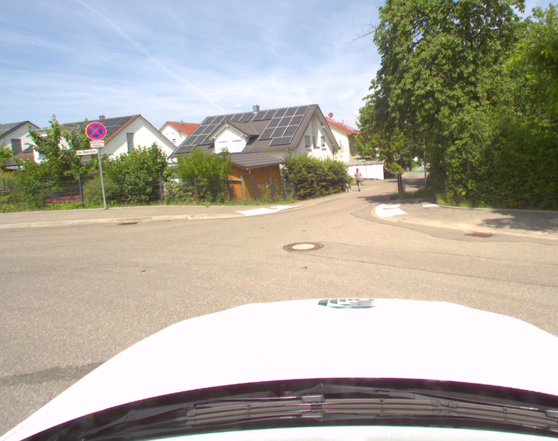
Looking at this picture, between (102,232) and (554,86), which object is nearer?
(554,86)

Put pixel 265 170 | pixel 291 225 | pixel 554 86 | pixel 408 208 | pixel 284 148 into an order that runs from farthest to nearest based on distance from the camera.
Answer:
pixel 284 148 → pixel 265 170 → pixel 408 208 → pixel 291 225 → pixel 554 86

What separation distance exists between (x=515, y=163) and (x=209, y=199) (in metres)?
10.9

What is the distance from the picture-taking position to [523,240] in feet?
19.3

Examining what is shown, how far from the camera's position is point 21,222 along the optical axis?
11.3 m

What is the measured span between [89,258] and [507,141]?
10.4 metres

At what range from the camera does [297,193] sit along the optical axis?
18.8 meters

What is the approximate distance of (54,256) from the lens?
7406 mm

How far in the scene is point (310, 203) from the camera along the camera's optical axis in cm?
1640

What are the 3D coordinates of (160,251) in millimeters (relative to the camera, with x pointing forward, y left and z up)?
(7148, 2130, -525)

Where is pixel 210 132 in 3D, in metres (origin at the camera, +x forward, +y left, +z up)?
(33.40, 6.20, 8.27)

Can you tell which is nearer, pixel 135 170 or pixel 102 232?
pixel 102 232

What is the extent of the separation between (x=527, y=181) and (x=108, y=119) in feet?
140

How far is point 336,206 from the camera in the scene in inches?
561

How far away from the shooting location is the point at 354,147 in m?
52.4

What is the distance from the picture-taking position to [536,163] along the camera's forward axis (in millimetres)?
7945

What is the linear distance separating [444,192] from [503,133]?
3.42 metres

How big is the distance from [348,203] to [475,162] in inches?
287

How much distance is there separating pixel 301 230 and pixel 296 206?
6190mm

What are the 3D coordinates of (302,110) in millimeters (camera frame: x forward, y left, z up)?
(31207, -2215, 10066)

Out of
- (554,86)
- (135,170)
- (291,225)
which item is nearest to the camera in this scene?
(554,86)

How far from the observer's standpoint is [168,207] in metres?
13.3

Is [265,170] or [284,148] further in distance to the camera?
[284,148]
